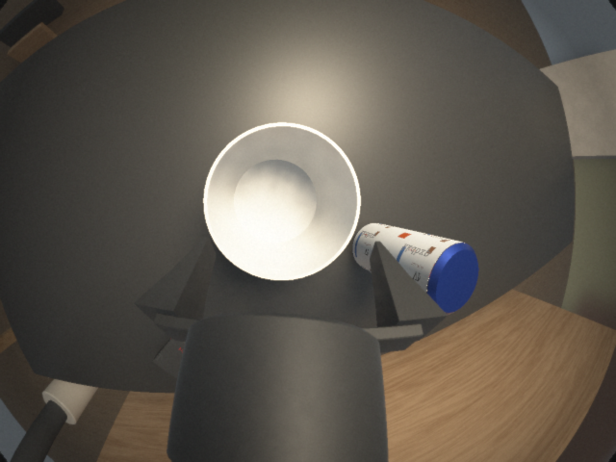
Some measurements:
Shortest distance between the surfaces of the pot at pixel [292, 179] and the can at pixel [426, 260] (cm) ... 4.0 cm
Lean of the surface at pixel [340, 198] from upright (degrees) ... 6°
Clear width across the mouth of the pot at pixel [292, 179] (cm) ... 10.3 cm
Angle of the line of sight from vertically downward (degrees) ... 15°
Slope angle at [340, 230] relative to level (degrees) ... 87°
